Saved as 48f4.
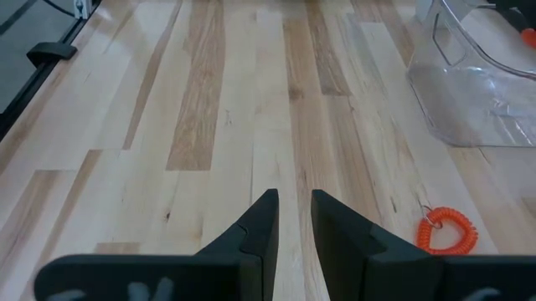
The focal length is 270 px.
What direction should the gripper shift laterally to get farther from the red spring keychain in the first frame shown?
left
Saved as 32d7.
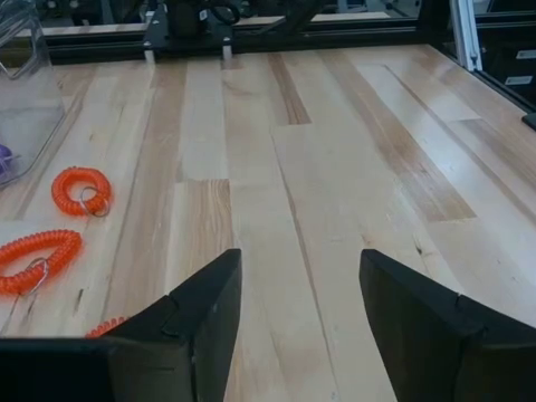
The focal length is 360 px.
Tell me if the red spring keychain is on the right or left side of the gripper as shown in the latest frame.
left
